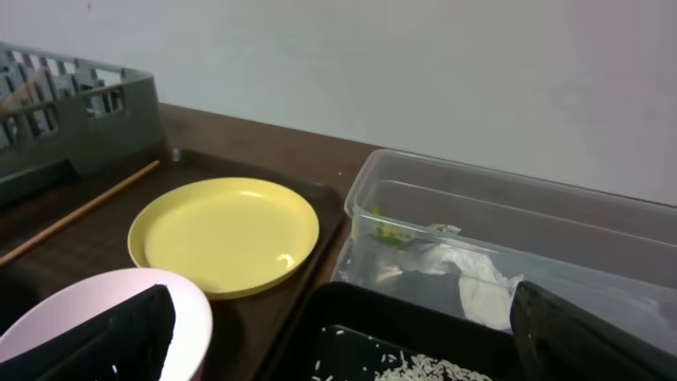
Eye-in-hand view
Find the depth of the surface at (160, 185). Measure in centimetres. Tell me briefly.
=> The surface at (160, 185) is at a depth of 43.3 cm.
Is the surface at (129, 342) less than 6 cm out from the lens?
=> No.
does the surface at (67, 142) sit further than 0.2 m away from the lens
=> Yes.
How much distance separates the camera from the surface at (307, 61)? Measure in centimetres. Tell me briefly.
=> The surface at (307, 61) is at a depth of 59.1 cm.
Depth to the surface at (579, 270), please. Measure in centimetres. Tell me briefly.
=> From where the picture was taken, the surface at (579, 270) is about 34.0 cm away.
